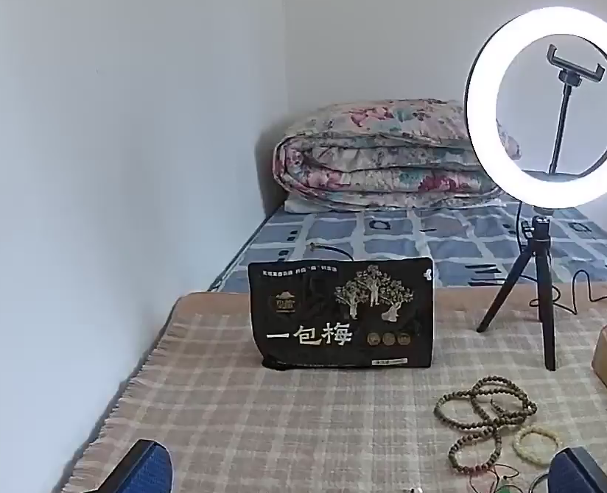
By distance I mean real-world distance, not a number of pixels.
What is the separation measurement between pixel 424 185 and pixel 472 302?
0.68m

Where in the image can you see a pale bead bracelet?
[537,444]

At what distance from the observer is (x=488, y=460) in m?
0.39

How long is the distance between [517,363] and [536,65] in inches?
59.78

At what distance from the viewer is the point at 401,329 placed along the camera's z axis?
0.56 m

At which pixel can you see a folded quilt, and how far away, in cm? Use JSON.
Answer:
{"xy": [384, 156], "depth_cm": 132.3}

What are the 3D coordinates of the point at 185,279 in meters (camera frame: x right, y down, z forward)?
(-0.225, 0.059, 0.842)

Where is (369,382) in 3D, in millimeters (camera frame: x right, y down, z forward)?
(82, 171, 550)

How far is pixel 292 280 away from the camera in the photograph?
0.57 meters

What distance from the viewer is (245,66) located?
122.3cm

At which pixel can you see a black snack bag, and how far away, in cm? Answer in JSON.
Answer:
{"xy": [344, 314], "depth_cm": 57.4}

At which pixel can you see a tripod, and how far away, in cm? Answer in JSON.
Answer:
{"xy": [546, 296], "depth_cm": 54.2}

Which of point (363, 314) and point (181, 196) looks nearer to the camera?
point (363, 314)

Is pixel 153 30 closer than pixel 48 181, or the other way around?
pixel 48 181

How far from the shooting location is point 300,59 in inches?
66.91

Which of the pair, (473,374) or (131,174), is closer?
(473,374)

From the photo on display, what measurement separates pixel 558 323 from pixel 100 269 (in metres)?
0.68

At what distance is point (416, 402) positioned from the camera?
49.8cm

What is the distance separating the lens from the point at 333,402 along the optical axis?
1.700ft

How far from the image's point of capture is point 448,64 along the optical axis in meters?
1.62

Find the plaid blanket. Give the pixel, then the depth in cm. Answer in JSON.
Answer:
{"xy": [244, 443], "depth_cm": 46.3}

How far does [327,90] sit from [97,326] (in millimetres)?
1424
